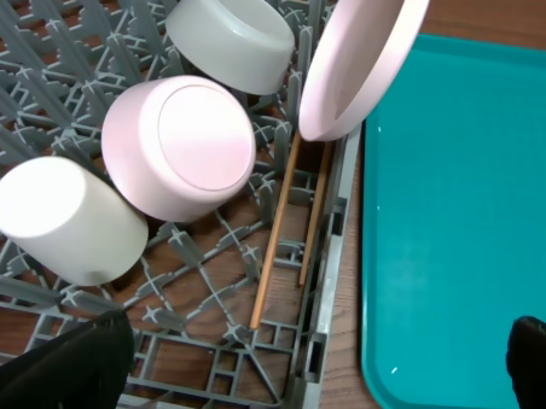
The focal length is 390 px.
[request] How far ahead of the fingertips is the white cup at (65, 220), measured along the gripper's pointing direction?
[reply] 13.6 cm.
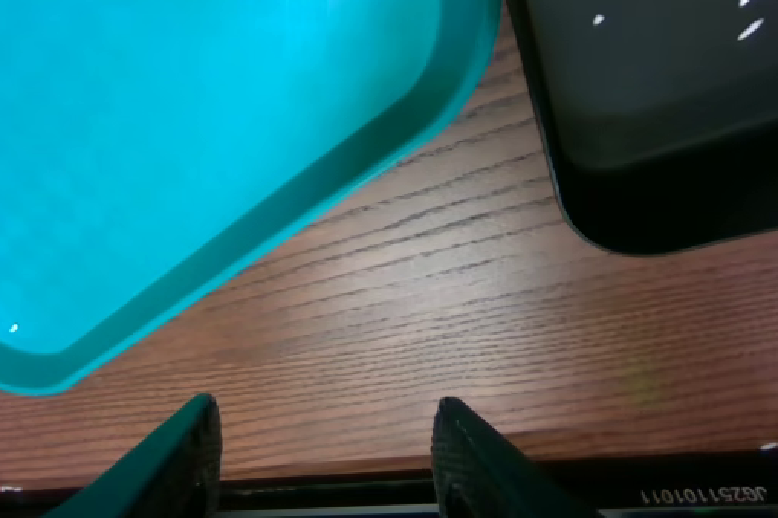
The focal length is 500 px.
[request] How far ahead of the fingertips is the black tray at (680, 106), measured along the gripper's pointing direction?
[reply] 8.4 cm.
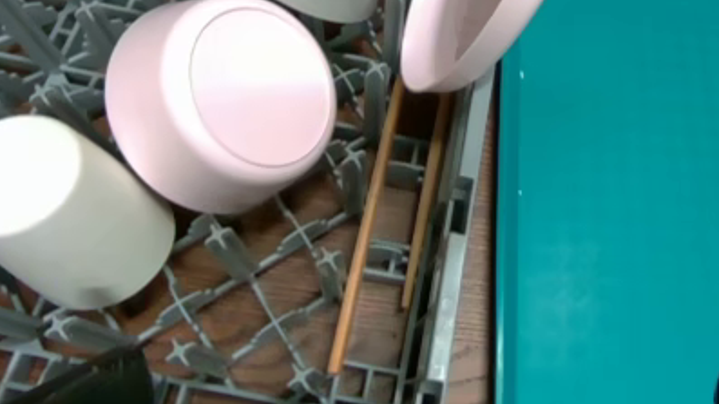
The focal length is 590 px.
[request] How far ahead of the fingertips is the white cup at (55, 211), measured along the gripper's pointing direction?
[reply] 13.7 cm.
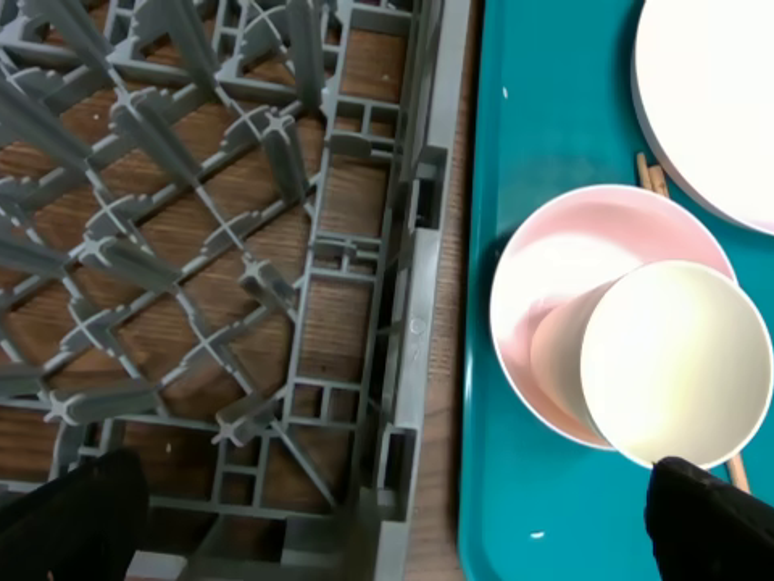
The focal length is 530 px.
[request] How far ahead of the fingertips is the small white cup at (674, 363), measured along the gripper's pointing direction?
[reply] 11.1 cm.
